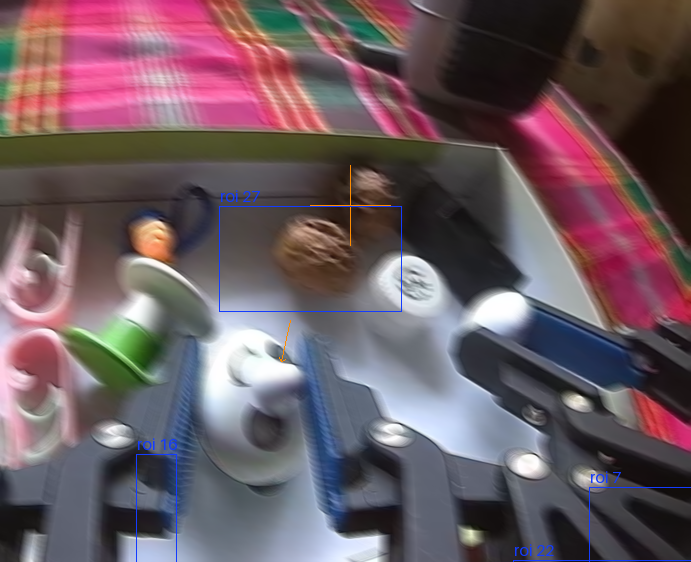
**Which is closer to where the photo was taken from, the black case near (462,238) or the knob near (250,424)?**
The knob.

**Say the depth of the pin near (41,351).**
10.3 centimeters.

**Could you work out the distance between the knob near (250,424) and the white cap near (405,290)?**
7.7 centimeters.

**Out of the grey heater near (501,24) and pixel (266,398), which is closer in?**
Pixel (266,398).

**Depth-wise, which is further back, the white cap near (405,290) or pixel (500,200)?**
Pixel (500,200).

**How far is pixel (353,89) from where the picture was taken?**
25.8 centimeters.

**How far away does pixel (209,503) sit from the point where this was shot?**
11.6 centimeters.

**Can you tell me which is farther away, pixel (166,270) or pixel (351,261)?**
Pixel (351,261).

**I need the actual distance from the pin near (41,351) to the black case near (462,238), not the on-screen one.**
15.6 centimeters.

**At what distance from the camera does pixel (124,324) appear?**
10.9 centimeters.

